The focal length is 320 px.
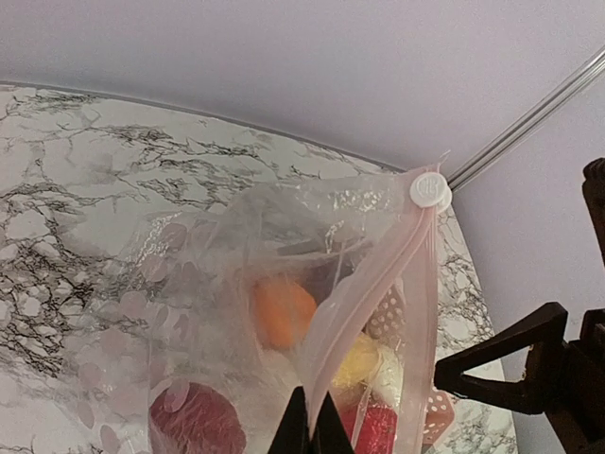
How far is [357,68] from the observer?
487 mm

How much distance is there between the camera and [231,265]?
0.382m

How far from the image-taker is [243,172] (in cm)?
47.4

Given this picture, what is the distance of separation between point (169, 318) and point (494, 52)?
67.8 centimetres

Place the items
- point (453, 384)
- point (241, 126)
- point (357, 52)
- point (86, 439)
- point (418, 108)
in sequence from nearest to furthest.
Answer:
1. point (453, 384)
2. point (86, 439)
3. point (357, 52)
4. point (241, 126)
5. point (418, 108)

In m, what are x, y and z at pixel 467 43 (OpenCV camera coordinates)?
(0.282, -0.335, 0.450)

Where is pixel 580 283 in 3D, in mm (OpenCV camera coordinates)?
(560, 103, 486)

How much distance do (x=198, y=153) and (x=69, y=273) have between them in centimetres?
25.3

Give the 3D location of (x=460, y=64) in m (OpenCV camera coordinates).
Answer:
(0.282, -0.311, 0.489)

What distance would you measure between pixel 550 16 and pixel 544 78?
15.7 centimetres

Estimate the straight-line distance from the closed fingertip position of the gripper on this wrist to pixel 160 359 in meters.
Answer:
0.266

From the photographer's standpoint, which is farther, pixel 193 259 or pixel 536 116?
pixel 536 116

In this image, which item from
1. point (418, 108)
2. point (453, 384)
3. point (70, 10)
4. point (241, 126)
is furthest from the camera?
point (418, 108)

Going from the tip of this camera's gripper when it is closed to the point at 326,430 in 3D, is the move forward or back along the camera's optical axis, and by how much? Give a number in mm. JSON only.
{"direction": "back", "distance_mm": 26}

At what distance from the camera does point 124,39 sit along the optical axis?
361 mm

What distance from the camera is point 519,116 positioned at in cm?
61.1

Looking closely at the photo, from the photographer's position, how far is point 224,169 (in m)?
0.458

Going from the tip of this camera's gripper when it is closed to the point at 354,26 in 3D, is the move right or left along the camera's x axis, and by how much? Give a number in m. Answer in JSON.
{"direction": "right", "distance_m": 0.069}

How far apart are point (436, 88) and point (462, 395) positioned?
55.9 cm

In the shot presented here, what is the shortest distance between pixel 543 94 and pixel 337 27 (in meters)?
0.514

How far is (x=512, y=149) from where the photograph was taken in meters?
0.663

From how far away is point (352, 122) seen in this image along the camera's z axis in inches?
23.25

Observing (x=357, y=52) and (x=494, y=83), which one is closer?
(x=357, y=52)

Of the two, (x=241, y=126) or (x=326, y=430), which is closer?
(x=326, y=430)

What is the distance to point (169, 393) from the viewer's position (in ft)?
0.917

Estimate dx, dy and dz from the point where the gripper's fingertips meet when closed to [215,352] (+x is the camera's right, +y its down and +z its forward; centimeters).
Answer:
(-10.3, 7.7, 23.1)

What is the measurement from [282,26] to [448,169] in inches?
21.80
